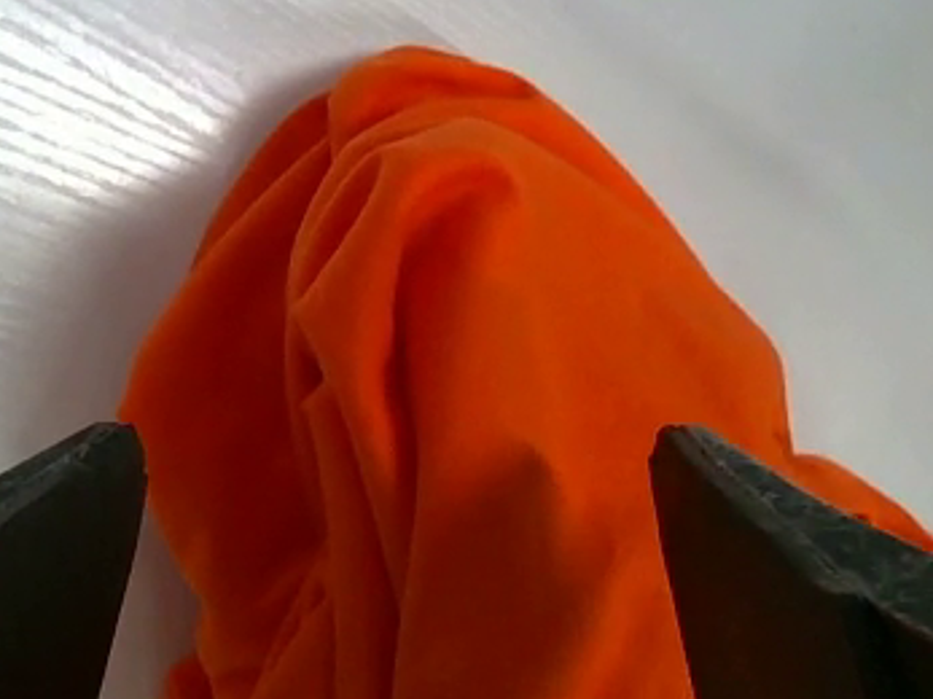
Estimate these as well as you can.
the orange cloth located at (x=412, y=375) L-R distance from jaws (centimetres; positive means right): 0.3
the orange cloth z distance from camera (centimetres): 14.4
